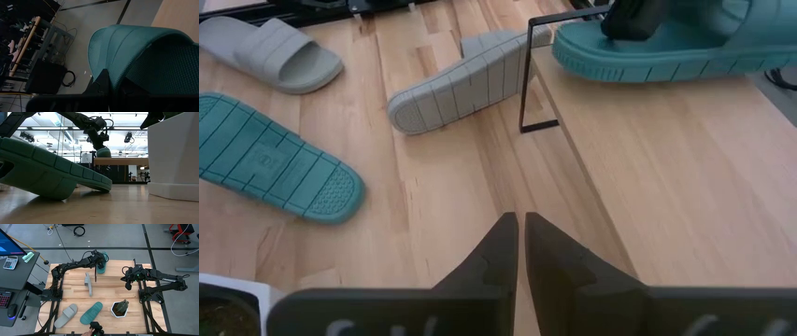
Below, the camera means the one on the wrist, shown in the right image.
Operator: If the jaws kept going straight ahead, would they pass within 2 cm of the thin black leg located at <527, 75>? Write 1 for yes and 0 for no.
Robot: 0
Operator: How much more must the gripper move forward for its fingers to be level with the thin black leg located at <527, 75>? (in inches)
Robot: I'd say 10.7 in.
